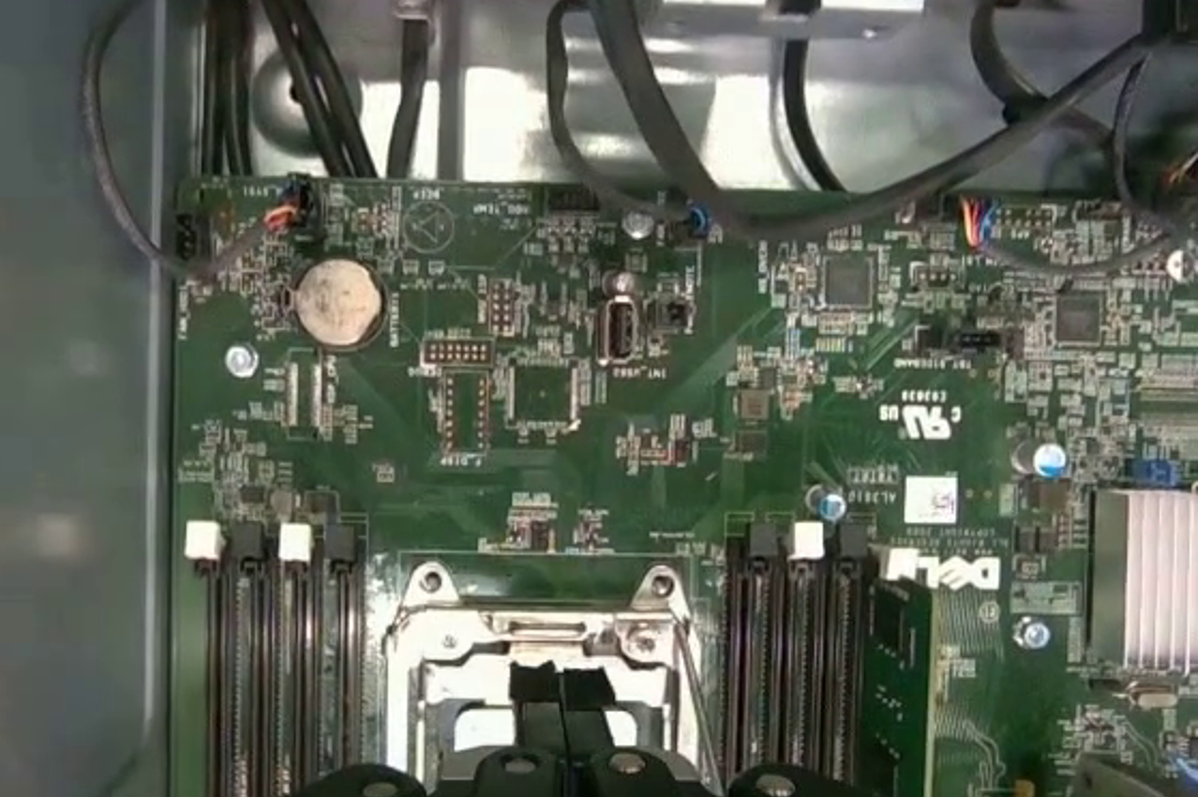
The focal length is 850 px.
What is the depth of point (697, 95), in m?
0.22
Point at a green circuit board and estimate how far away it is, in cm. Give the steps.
Location: (523, 388)
Opposite edges: (174, 505), (1089, 526)
Size in the image = sqrt((1089 - 174)^2 + (526 - 505)^2) = 915 px
Physical size: about 22.8 cm
Distance from the camera = focal length * physical size / size in the image = 850 * 22.8 / 915 = 21.2 cm
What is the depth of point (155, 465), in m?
0.20
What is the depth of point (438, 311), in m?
0.21
